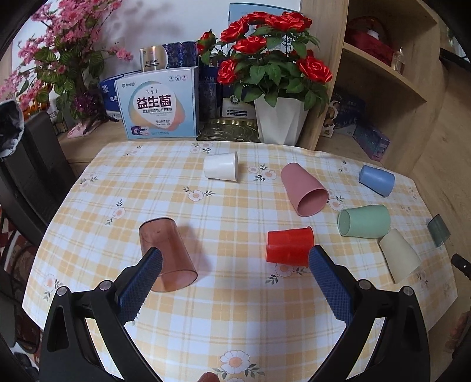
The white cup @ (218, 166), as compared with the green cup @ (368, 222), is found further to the left in the image.
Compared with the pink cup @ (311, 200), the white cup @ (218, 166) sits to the left in the photo.
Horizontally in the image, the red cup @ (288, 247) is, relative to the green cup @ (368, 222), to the left.
